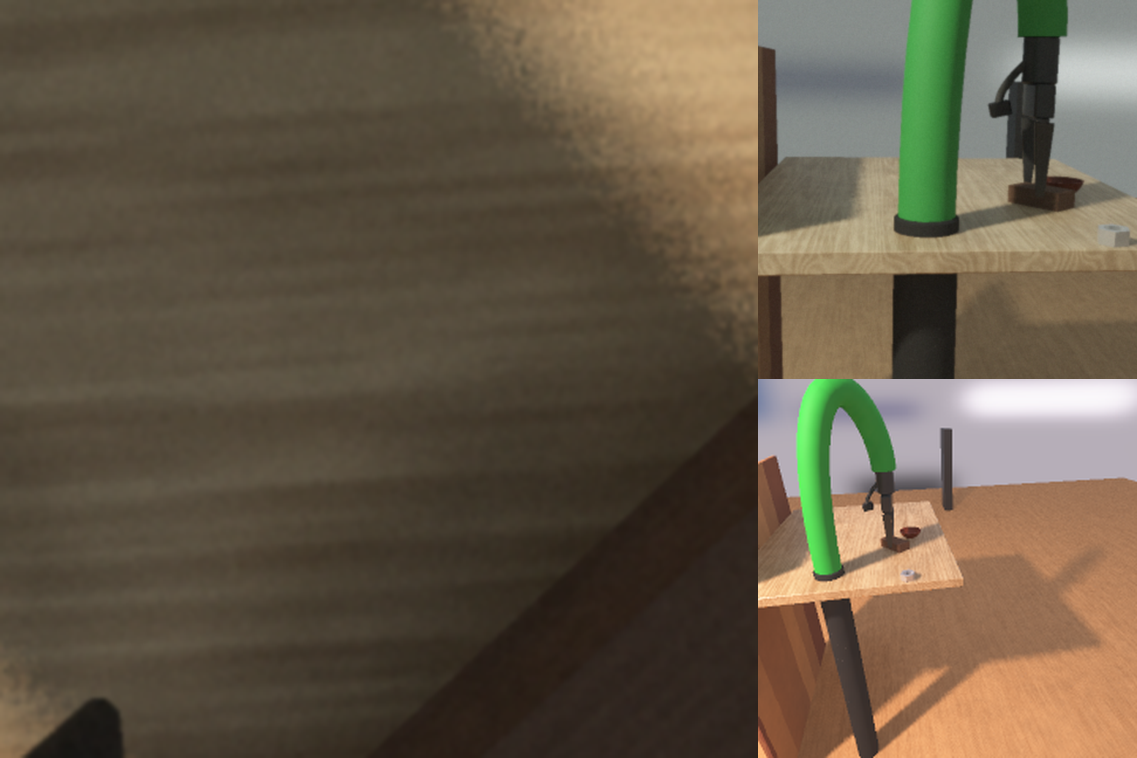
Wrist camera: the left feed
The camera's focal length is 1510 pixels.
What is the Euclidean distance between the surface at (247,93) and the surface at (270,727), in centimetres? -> 6.4 cm
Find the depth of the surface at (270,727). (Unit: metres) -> 0.159 m
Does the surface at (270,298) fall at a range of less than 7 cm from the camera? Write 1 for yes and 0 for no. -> 0
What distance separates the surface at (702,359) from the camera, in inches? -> 5.7 in
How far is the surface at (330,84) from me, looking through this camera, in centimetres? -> 14.4 cm
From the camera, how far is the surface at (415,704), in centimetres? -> 15.6 cm
